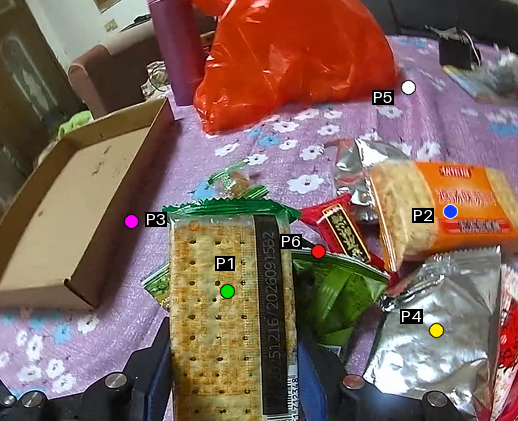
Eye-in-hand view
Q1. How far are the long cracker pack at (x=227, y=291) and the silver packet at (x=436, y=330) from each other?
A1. 8.9 cm

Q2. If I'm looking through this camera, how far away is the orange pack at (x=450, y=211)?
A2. 13.3 cm

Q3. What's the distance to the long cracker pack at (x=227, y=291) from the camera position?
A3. 10.0 cm

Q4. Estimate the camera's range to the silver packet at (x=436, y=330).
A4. 9.9 cm

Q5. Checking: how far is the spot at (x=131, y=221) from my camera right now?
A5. 24.9 cm

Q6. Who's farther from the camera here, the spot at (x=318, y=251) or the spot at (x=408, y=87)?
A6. the spot at (x=408, y=87)

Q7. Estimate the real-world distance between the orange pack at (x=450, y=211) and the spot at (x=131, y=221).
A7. 24.9 cm

